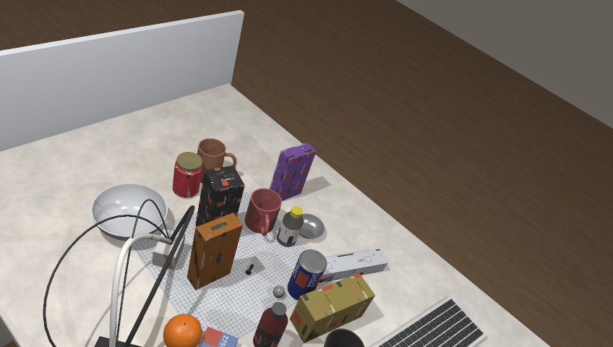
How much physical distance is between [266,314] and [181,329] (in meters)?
0.167

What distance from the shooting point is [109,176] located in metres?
1.256

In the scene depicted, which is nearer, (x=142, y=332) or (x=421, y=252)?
(x=142, y=332)

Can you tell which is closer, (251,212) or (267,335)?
(267,335)

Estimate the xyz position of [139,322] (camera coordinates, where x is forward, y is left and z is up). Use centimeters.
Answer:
(87.4, 30.8, -27.5)

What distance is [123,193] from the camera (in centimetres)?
118.2

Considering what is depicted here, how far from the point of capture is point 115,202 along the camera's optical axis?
3.846 ft

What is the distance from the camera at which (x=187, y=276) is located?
3.577 ft

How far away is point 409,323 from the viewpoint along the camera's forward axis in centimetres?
115.1

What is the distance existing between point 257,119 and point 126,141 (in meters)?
0.438

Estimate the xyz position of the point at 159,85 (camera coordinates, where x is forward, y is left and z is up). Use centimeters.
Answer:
(148.3, 46.0, 27.5)

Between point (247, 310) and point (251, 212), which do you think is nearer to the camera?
point (247, 310)

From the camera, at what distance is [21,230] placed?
1.071 metres

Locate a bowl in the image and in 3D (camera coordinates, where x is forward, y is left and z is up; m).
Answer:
(128, 204), at (1.189, 0.446, -0.079)

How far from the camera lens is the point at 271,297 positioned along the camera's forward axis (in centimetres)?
111.8

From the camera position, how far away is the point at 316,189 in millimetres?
1434

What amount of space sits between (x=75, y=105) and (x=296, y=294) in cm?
79.3

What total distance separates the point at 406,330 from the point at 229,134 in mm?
797

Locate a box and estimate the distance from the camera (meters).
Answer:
(353,264), 1.208 meters
